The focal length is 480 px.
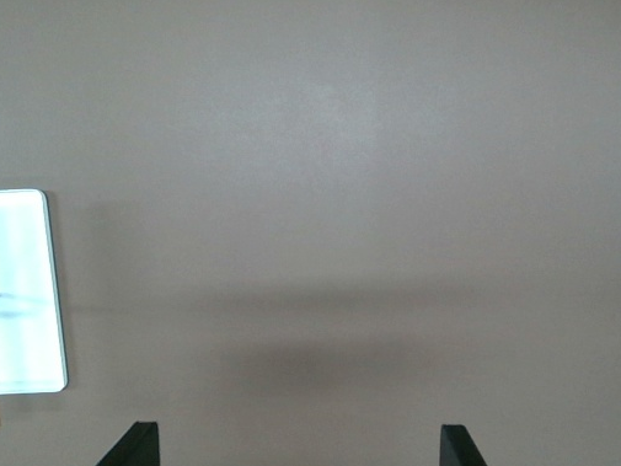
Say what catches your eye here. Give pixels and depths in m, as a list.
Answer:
- rack (10,292): 0.564 m

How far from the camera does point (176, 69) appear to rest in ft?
1.76

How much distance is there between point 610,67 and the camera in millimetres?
518

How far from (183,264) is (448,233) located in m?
0.31

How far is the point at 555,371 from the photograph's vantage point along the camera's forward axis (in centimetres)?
55.2

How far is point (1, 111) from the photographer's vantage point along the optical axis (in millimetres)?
550

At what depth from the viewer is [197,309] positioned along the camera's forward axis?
562mm

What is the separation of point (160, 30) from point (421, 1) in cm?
28.5

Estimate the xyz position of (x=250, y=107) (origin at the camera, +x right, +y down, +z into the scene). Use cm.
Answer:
(-6.6, -13.9, 53.8)

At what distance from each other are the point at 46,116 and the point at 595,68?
0.61 m

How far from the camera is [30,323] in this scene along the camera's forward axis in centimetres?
56.7

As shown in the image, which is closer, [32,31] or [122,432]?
[32,31]

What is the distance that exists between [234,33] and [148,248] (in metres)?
0.26

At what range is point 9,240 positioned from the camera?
1.829ft

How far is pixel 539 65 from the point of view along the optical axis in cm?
52.1

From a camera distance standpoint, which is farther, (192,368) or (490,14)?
(192,368)

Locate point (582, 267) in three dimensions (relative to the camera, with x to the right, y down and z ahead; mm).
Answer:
(318, 40, 539)

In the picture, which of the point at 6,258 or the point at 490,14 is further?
the point at 6,258
